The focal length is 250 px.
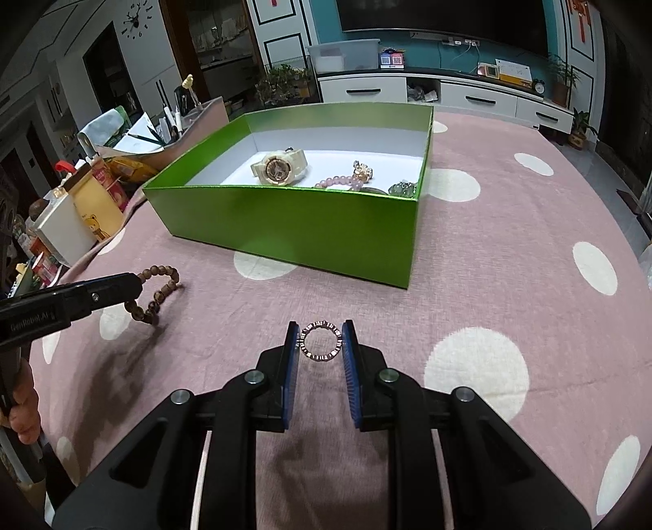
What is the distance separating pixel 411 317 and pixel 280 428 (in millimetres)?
114

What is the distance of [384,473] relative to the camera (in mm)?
94

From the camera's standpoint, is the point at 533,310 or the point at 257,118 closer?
the point at 533,310

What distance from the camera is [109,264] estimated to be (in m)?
0.265

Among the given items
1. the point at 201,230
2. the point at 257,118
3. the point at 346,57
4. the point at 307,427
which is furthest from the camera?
the point at 346,57

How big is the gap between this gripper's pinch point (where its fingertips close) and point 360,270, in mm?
56

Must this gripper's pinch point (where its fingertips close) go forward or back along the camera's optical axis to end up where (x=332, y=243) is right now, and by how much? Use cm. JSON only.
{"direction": "forward", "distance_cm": 2.8}

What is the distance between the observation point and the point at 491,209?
0.667 feet

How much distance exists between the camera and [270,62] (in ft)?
5.033

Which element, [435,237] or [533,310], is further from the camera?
[435,237]

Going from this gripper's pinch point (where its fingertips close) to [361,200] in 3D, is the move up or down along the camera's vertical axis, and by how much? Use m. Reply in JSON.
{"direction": "up", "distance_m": 0.068}

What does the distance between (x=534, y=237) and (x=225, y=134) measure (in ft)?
1.296

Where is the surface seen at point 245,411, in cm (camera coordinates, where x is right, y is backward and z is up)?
(-2.3, -6.2, -4.3)

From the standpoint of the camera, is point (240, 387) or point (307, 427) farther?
point (307, 427)

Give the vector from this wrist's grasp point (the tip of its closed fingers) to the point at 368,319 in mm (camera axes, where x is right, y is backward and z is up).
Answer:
(28, -29, 1)

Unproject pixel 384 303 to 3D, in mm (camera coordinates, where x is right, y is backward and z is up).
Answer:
(41, -164, -26)

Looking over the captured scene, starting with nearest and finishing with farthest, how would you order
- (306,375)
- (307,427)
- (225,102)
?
(307,427) < (306,375) < (225,102)

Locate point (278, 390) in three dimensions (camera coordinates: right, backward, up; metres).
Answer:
(-0.015, -0.075, -0.042)

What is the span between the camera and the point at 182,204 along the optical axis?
20.0 cm

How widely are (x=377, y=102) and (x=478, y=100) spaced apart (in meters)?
1.653

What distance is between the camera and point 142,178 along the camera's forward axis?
0.389m

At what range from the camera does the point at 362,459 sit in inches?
4.01

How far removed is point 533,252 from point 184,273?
32.4cm

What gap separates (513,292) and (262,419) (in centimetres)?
18.0

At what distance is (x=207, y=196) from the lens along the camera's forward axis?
6.86 inches

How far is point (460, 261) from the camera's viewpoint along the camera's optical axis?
0.172m

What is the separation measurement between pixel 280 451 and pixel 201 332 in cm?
10.7
